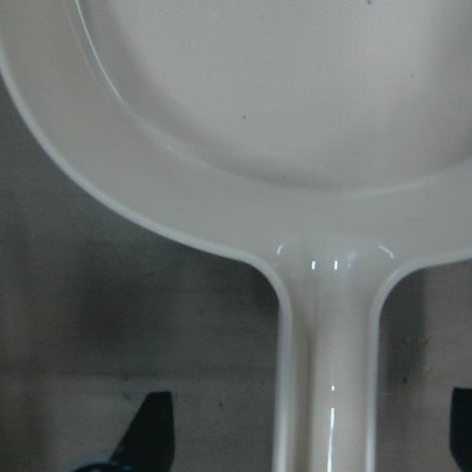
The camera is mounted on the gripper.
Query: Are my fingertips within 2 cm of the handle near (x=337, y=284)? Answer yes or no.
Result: no
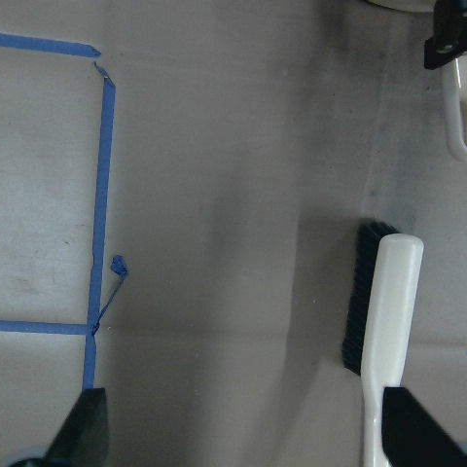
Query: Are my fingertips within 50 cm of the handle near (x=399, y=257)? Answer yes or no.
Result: yes
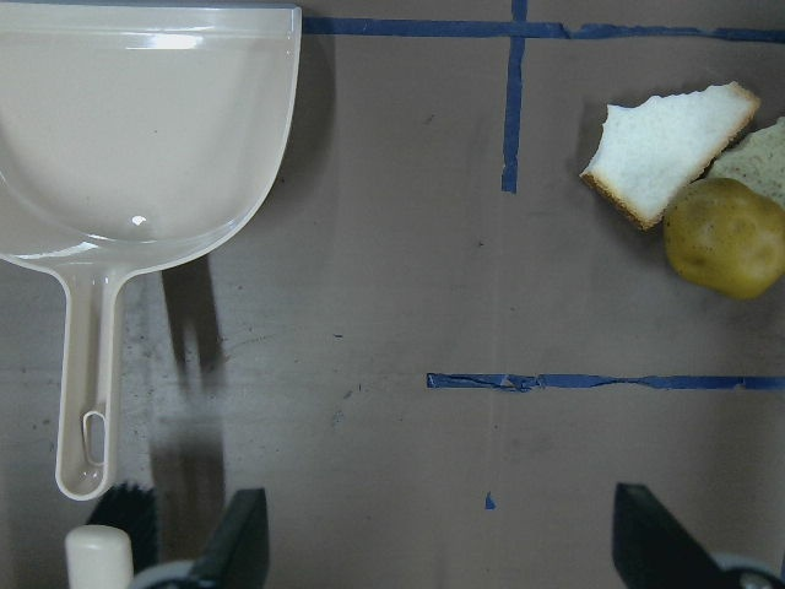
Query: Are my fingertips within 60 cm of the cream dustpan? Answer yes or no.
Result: yes
